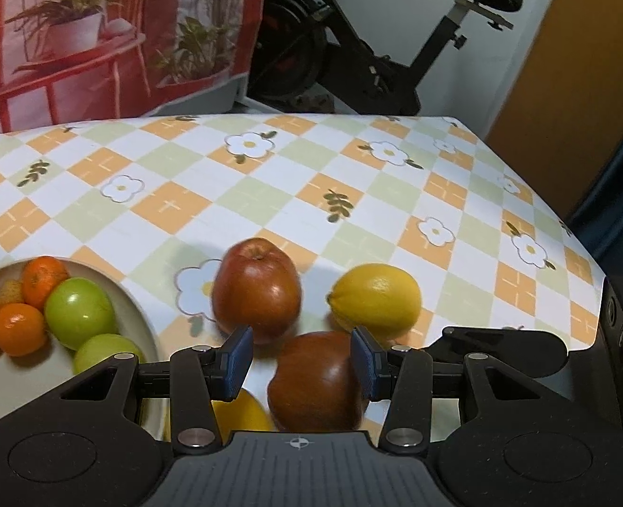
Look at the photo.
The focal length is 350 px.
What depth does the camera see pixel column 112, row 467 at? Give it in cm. 4.7 cm.
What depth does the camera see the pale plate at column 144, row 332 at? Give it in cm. 19.8 cm.
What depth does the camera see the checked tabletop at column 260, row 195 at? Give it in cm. 33.8 cm.
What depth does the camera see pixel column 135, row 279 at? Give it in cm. 24.7 cm.
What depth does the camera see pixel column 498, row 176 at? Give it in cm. 48.2 cm.
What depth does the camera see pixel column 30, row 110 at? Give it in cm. 55.2 cm.
